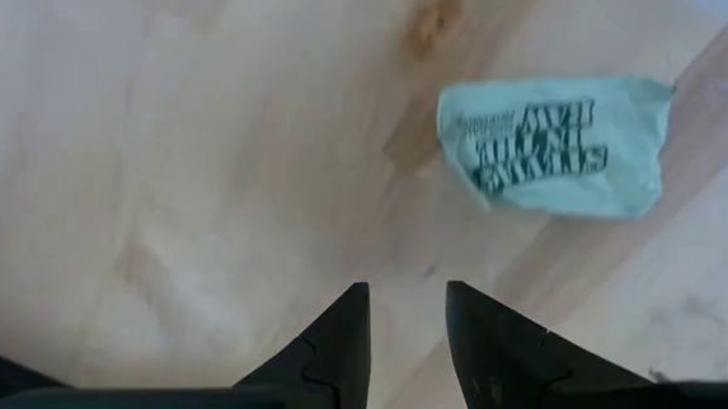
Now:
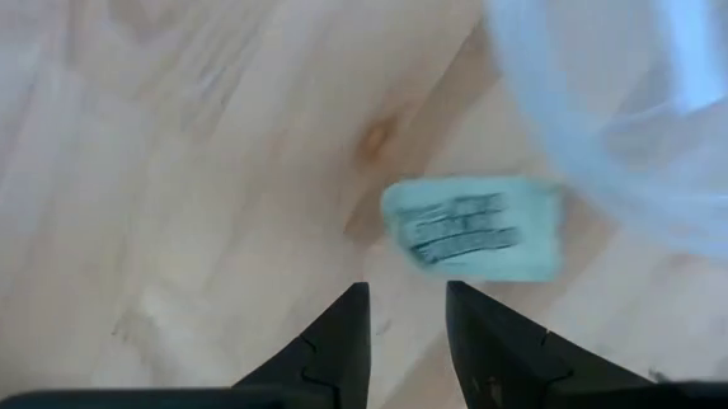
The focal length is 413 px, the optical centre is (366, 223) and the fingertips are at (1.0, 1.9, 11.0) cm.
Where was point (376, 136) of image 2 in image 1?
[430, 22]
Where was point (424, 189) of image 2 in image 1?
[492, 94]
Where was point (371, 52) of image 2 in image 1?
out of view
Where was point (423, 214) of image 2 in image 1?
[487, 126]
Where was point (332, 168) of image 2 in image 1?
[370, 68]
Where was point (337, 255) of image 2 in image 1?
[373, 180]
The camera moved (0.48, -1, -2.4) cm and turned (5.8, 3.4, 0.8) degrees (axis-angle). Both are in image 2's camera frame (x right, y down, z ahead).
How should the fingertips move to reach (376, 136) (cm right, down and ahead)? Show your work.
Match in image 1: (430, 22)
Lens distortion: small
Without the rotation = (430, 22) rotated by (-5.8, -3.4, -0.8) degrees = (401, 72)
Disparity in y = 72 - 136 = -64 px
Pixels from centre = 72 - 223 = -151 px
Depth = (focal length × move down - pixels from centre × move ahead) / disparity = (413 × (-1) - (-151) × (-2.4)) / (-64) = (-413 - 362.4) / (-64) = -775.4 / (-64) = 12.1 cm
Right of the camera = (x - centre x) × depth / focal length = (376 - 366) × 12.1 / 413 = 0.3 cm
Down from the camera = (y - centre y) × depth / focal length = (136 - 223) × 12.1 / 413 = -2.5 cm
Offset = (right, down, depth) - fingertips = (0.3, -2.5, 12.1) - (1.0, 1.9, 11.0) = (-0.7, -4.4, 1.1) cm
Would closing now pinch that exact spot? no
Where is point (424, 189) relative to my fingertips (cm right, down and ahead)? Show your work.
Match in image 1: (492, 94)
Lens distortion: small
Without the rotation = (492, 94) rotated by (-5.8, -3.4, -0.8) degrees = (461, 139)
Disparity in y = 139 - 189 = -50 px
Pixels from centre = 139 - 223 = -84 px
Depth = (focal length × move down - pixels from centre × move ahead) / disparity = (413 × (-1) - (-84) × (-2.4)) / (-50) = (-413 - 201.6) / (-50) = -614.6 / (-50) = 12.3 cm
Right of the camera = (x - centre x) × depth / focal length = (424 - 366) × 12.3 / 413 = 1.7 cm
Down from the camera = (y - centre y) × depth / focal length = (189 - 223) × 12.3 / 413 = -1.0 cm
Offset = (right, down, depth) - fingertips = (1.7, -1.0, 12.3) - (1.0, 1.9, 11.0) = (0.7, -2.9, 1.3) cm
Would closing now pinch that exact spot? no
